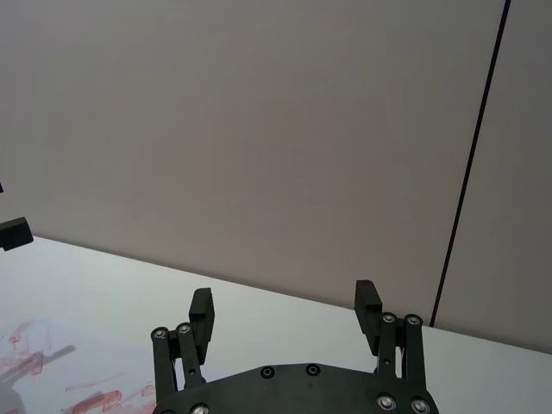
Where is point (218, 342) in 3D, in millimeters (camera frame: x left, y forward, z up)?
(65, 403, -162)

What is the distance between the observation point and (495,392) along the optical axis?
345 millimetres

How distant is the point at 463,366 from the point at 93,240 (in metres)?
0.589

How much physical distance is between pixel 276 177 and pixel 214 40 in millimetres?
173

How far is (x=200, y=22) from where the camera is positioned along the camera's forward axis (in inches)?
15.03

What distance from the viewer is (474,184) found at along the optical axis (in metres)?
0.346

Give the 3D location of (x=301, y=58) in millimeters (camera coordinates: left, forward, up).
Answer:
(-29, 359, 158)

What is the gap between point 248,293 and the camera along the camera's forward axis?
0.490 meters

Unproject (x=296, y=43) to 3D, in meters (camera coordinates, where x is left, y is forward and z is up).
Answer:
(-0.024, 0.355, 0.172)

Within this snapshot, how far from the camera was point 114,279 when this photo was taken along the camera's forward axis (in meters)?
0.512

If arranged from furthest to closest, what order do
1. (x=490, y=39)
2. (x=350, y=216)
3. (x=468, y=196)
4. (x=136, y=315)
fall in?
(x=136, y=315)
(x=350, y=216)
(x=468, y=196)
(x=490, y=39)

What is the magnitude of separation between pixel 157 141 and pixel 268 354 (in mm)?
312

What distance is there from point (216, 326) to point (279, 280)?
110 mm

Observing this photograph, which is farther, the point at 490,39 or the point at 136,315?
the point at 136,315

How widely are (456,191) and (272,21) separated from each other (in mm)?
264

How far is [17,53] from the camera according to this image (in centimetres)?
49.6

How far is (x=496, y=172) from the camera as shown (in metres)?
0.335

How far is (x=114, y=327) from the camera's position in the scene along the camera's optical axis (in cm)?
42.1

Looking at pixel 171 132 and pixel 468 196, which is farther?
pixel 171 132

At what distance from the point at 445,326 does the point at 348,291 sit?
0.124 m

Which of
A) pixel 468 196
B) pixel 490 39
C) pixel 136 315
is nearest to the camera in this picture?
pixel 490 39

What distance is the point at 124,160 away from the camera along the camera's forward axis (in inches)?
19.80
